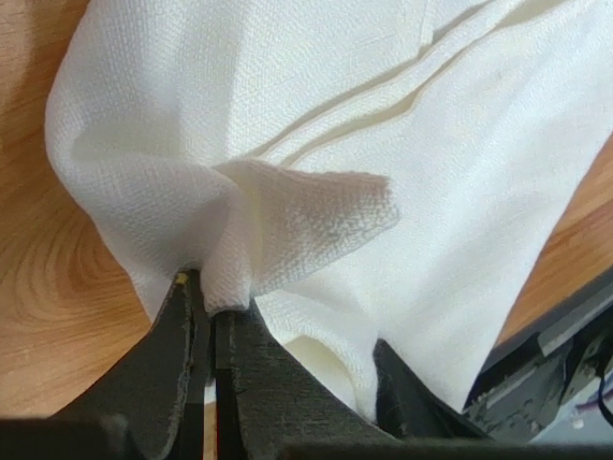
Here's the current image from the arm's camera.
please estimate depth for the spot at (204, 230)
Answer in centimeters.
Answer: The camera is 13.9 cm from the spot at (204, 230).
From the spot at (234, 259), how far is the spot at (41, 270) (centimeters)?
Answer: About 4.6 cm apart.
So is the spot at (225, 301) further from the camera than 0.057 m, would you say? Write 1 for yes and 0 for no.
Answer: 1
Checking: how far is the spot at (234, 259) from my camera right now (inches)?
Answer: That's 5.3 in.
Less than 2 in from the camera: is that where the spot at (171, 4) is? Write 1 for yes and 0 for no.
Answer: 0
